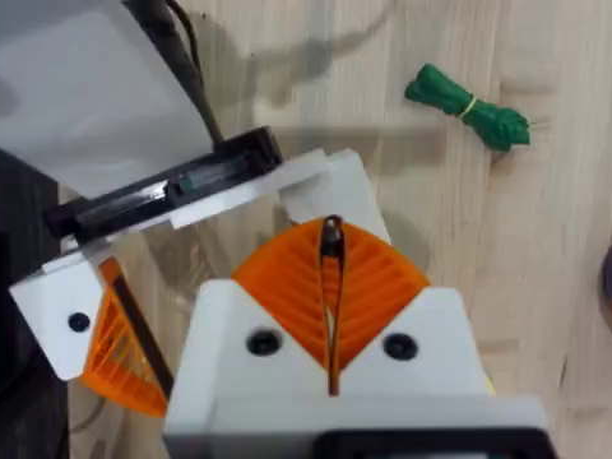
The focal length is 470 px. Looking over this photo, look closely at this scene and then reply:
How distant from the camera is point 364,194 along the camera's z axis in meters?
0.22

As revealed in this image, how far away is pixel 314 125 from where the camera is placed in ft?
1.25

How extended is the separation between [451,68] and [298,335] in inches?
12.03

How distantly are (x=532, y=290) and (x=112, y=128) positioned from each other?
0.37 metres

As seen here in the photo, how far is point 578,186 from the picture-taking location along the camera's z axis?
38.9cm

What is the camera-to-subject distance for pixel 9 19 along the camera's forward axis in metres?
0.11

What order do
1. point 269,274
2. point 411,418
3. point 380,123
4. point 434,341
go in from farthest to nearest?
point 380,123 → point 269,274 → point 434,341 → point 411,418

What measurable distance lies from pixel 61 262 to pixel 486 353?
353 millimetres

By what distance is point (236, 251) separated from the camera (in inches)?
15.88

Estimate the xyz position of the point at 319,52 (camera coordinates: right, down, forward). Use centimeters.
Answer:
(1.1, -14.2, 37.1)

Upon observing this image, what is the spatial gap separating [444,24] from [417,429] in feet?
1.14

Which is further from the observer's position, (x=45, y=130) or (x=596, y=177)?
(x=596, y=177)

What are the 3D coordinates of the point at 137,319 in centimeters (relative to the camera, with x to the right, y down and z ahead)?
(-8.7, 4.6, 24.3)

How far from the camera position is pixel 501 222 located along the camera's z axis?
0.40m

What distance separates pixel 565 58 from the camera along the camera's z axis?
370mm

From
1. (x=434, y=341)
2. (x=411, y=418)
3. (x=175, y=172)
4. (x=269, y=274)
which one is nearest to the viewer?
(x=411, y=418)

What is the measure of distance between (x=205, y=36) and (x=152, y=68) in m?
0.25

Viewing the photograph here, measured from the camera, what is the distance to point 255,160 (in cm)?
19.7

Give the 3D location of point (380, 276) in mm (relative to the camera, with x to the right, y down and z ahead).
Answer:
(27, 17, 171)

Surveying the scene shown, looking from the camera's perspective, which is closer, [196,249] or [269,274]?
[269,274]

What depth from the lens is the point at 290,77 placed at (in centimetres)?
37.5

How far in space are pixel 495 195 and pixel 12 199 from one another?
1271 millimetres
